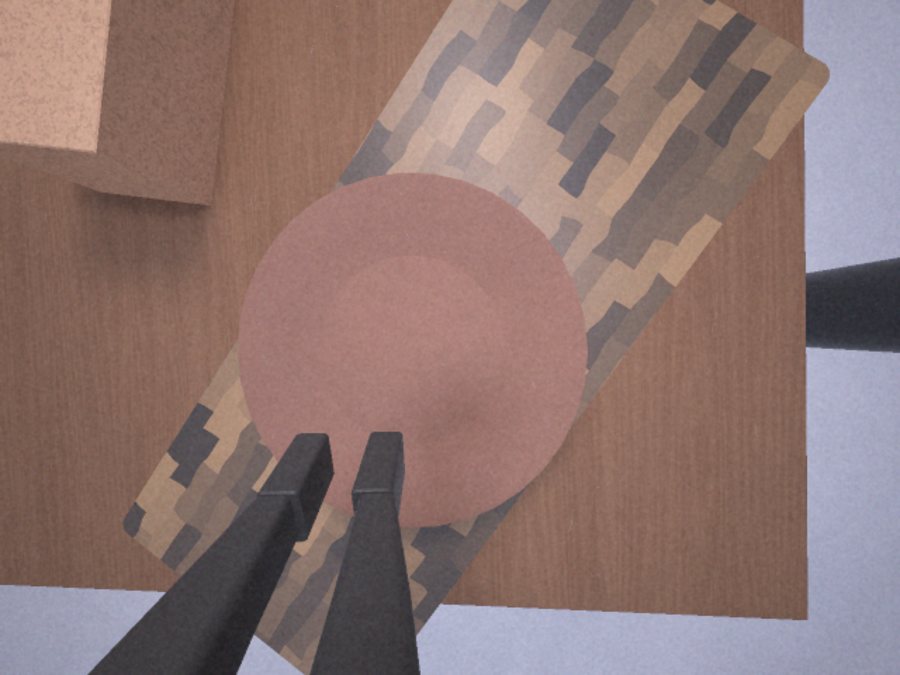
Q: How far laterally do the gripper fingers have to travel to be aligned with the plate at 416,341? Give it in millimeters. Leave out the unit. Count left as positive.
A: -12
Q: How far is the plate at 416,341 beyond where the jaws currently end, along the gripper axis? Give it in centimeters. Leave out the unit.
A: 13.2
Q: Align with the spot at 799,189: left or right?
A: right
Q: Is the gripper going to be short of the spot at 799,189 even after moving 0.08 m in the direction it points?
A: Yes.
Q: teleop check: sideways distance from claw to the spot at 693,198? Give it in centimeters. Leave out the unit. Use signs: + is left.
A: -19.9
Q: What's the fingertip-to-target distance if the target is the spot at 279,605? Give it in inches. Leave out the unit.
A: 9.7
